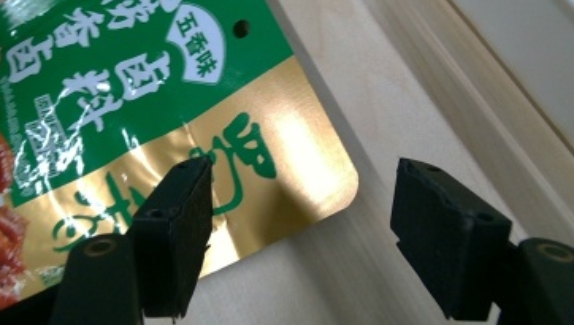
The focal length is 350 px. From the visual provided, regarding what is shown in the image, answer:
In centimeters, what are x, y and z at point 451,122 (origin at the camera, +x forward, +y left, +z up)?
(13.7, -6.4, 1.6)

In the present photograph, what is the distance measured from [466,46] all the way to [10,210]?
7.91 inches

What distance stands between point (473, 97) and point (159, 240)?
0.418ft

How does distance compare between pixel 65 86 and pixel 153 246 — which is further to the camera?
pixel 65 86

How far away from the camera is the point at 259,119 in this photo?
135mm

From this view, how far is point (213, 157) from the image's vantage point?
5.41 inches

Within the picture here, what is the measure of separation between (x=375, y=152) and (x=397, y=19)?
0.190 ft

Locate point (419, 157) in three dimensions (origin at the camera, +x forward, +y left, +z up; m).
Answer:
(0.136, -0.051, 0.002)

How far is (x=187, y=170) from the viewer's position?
8.8 centimetres

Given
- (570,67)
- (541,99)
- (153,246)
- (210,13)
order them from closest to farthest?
(153,246), (570,67), (541,99), (210,13)

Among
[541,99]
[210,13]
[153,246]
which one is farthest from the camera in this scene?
[210,13]

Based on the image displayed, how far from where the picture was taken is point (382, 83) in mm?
143

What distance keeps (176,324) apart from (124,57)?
11.6cm

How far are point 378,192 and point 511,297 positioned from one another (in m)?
0.071

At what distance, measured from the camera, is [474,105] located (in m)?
0.137

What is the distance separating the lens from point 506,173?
13.2 cm

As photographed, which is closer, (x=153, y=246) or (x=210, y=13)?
(x=153, y=246)

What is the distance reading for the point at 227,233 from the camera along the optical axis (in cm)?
13.3

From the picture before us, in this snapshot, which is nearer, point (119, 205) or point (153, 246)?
point (153, 246)

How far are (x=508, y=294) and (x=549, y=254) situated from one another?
0.011 m

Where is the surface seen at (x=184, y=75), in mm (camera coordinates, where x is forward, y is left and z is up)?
(143, 44, 37)

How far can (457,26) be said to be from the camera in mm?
142

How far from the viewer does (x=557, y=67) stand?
0.348 feet
